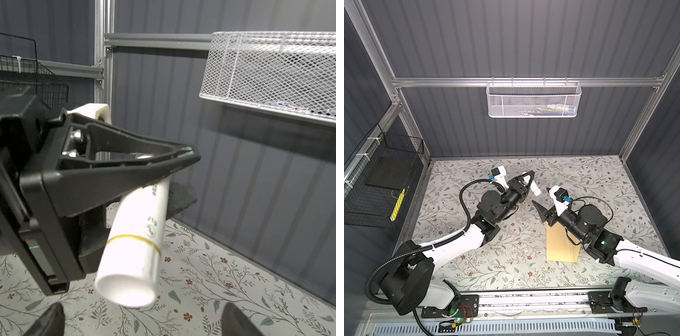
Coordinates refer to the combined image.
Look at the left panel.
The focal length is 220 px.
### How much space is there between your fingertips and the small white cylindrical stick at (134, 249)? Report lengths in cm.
3.0

